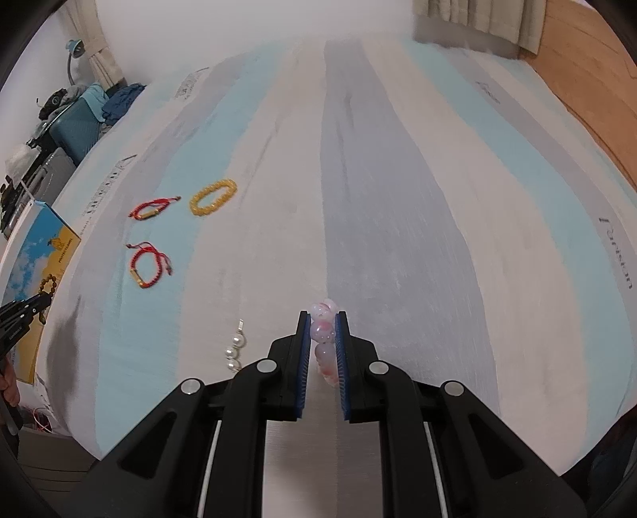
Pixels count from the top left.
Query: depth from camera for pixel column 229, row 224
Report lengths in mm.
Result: 272 mm, roughly.
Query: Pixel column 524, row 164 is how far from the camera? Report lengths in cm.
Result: The camera is 30.4 cm from pixel column 524, row 164.
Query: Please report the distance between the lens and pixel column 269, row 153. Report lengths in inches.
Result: I'd estimate 13.7 in.
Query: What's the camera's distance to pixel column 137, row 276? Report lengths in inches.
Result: Pixel column 137, row 276 sits about 9.5 in away.
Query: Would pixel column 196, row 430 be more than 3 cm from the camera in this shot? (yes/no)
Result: yes
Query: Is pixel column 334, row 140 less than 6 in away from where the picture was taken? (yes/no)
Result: no
